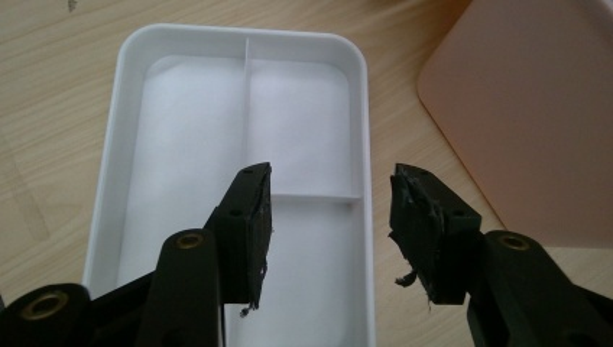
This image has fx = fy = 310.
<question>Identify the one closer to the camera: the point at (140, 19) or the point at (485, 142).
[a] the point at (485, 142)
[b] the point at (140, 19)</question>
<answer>[a]</answer>
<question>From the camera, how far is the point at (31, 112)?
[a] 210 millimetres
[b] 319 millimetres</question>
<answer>[a]</answer>
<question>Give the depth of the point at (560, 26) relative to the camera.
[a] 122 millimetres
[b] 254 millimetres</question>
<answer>[a]</answer>
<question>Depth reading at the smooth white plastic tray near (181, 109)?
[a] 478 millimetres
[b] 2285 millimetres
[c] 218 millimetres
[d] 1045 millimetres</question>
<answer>[c]</answer>
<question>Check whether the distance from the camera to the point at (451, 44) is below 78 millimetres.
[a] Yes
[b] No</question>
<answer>[b]</answer>
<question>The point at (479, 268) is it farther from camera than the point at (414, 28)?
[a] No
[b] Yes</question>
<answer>[a]</answer>
